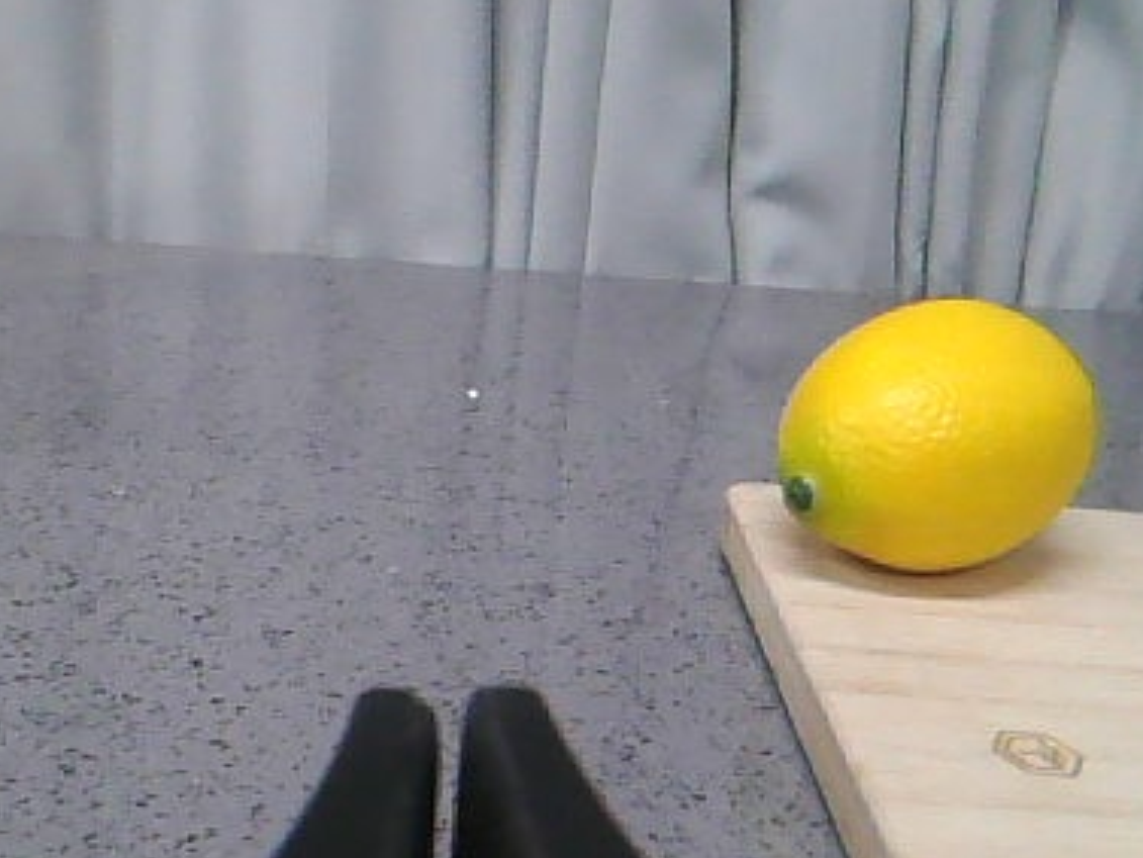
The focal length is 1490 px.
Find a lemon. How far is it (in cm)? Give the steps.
Pixel: (941, 432)
Endpoints: (807, 369), (1068, 499)
Apparent size = √((1068 - 807)² + (499 - 369)²) = 292 px
Real size ≈ 7.0 cm
Depth = focal length × real size / apparent size = 1490 × 7.0 / 292 = 35.7 cm
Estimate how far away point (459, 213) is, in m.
0.74
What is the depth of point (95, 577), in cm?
38.9
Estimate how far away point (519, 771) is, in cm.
9.7
